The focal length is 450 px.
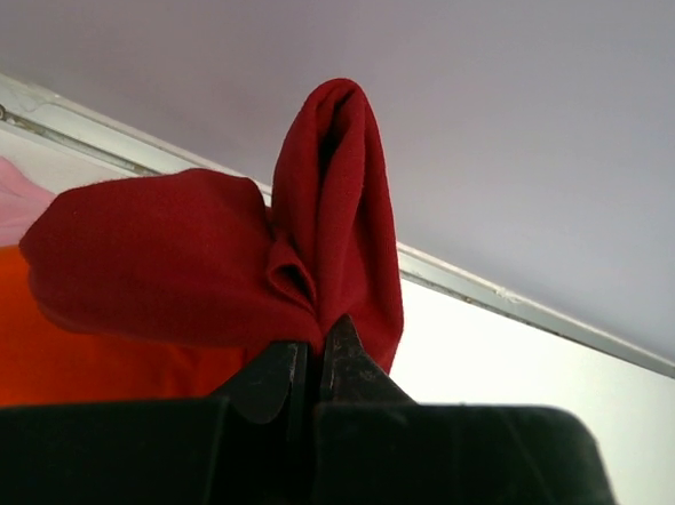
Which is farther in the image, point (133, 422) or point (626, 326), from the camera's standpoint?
point (626, 326)

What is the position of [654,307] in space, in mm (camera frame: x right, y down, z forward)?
(420, 73, 580)

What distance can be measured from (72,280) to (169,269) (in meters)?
0.031

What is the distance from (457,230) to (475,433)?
45.5 centimetres

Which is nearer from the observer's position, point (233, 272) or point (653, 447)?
point (233, 272)

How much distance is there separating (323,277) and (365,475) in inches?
3.48

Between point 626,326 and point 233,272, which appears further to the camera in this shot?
point 626,326

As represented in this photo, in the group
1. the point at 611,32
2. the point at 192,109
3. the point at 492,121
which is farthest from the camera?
the point at 192,109

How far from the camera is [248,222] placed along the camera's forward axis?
132 mm

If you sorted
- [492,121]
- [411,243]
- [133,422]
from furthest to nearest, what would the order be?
1. [411,243]
2. [492,121]
3. [133,422]

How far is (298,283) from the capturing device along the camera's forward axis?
119 mm

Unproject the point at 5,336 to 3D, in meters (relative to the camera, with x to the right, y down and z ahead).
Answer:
(-0.187, 0.047, 0.249)

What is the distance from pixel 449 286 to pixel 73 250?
1.543 ft

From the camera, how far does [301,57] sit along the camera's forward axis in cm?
28.1

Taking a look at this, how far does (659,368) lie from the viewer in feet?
2.582

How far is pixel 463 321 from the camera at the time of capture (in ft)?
1.748

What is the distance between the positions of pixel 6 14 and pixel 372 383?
0.345 metres

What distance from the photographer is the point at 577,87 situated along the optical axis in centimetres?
27.5

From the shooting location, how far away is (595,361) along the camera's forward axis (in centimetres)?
67.4

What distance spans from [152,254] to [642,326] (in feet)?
2.458

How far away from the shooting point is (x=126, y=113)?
0.365 meters

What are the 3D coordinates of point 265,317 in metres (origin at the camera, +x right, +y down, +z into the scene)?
(-0.018, 0.016, 0.112)

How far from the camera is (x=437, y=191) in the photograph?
40.4 cm
